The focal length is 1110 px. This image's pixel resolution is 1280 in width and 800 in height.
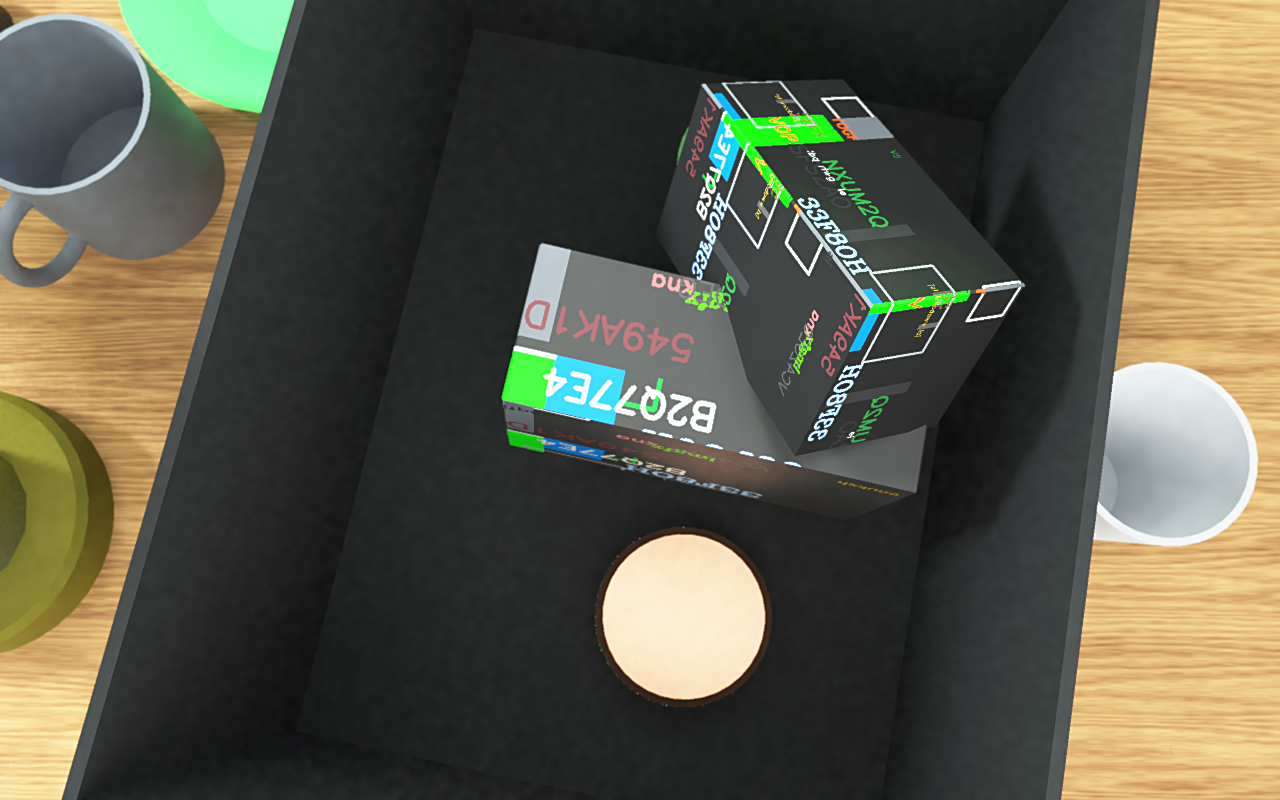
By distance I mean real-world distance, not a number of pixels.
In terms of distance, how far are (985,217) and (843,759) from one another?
28.3 cm

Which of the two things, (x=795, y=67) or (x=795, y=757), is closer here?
(x=795, y=757)

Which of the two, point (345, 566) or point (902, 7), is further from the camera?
point (345, 566)

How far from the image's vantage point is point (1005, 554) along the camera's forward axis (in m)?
0.426

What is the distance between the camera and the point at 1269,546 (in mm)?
571

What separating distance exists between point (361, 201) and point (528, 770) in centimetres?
28.6

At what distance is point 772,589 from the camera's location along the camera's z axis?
56.5 centimetres

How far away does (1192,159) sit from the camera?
0.613 m

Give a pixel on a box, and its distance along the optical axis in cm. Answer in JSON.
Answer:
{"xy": [831, 261], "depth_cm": 36.9}

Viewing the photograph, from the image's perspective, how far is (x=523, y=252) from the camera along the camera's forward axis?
0.601 metres

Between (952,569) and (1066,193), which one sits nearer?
(1066,193)

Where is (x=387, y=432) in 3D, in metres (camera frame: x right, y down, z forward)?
(-0.133, 0.017, 0.582)

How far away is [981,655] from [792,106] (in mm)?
225

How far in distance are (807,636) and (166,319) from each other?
379 millimetres

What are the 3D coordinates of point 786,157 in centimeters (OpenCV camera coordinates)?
(5.3, -8.8, 40.2)

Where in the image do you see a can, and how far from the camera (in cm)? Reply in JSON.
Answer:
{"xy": [683, 617], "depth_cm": 52.9}

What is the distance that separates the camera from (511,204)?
1.991ft

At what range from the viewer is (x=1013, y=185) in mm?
525

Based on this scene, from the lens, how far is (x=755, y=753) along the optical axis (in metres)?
0.550
